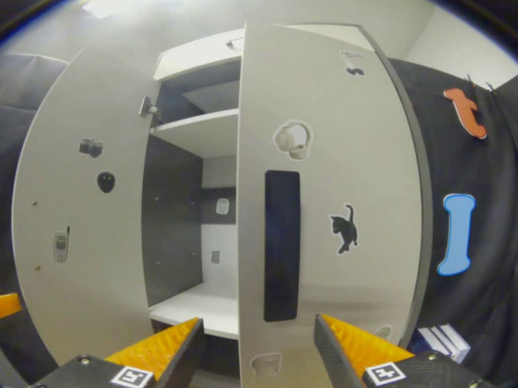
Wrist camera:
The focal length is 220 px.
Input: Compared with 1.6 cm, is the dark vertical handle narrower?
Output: No.
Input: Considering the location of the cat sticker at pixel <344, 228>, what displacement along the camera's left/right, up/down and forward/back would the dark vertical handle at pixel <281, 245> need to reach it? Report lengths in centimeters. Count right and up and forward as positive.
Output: (7.0, 1.9, 0.9)
